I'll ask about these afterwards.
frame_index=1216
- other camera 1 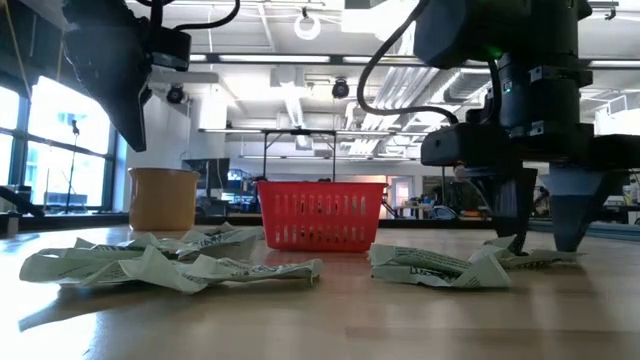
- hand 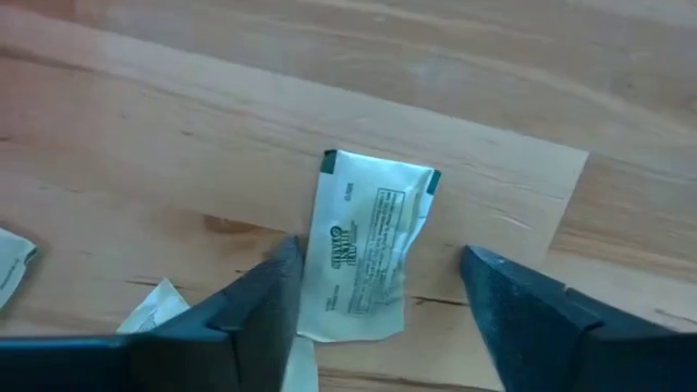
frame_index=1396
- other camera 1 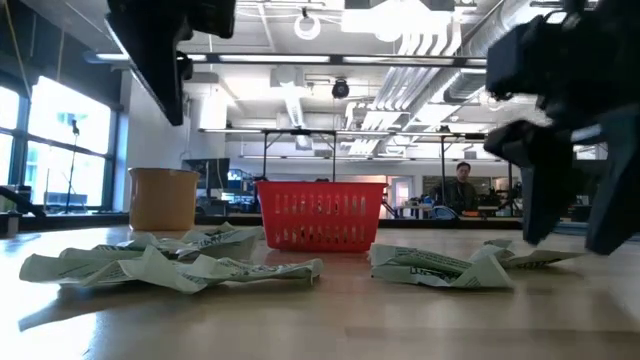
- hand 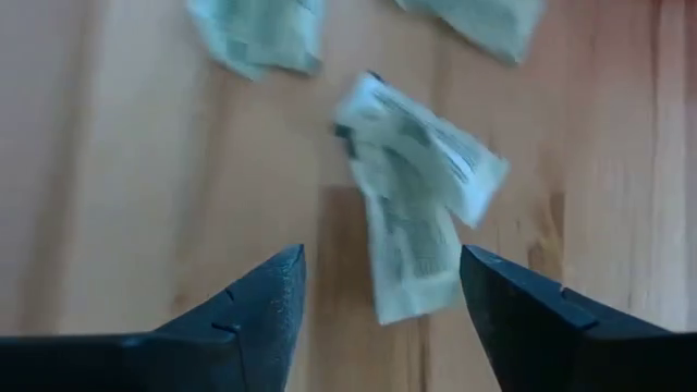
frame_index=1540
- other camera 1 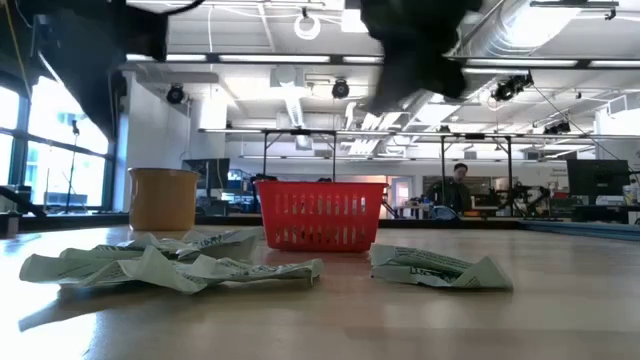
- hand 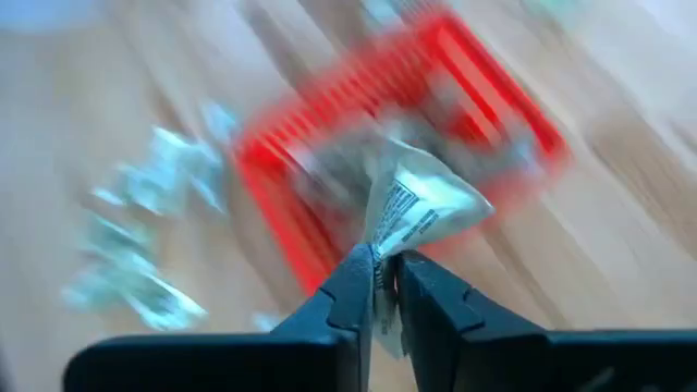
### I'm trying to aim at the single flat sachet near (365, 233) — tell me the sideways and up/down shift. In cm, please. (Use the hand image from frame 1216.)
Just 1 centimeter to the left and 1 centimeter up.

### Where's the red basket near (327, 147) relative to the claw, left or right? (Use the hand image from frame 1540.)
Left, I think.

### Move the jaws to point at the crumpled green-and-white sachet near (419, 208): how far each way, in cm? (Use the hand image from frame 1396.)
The move is 1 centimeter to the right and 1 centimeter up.

